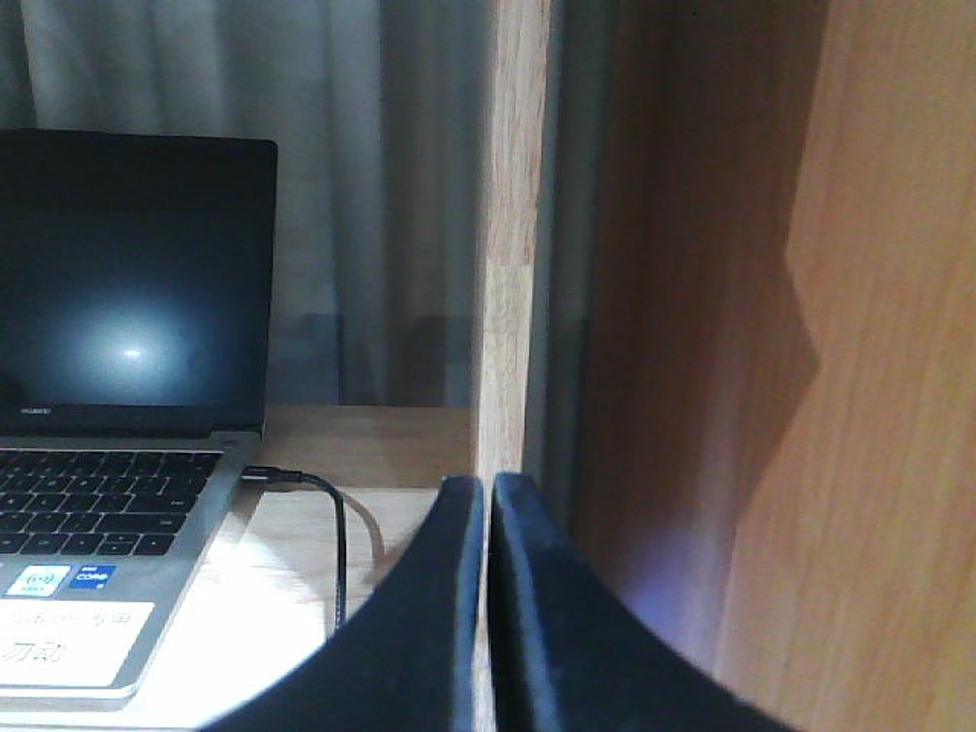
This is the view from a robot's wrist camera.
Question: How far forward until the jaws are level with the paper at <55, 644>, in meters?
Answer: 0.169 meters.

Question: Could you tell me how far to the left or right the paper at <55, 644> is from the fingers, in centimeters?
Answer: Left by 18.9 centimeters.

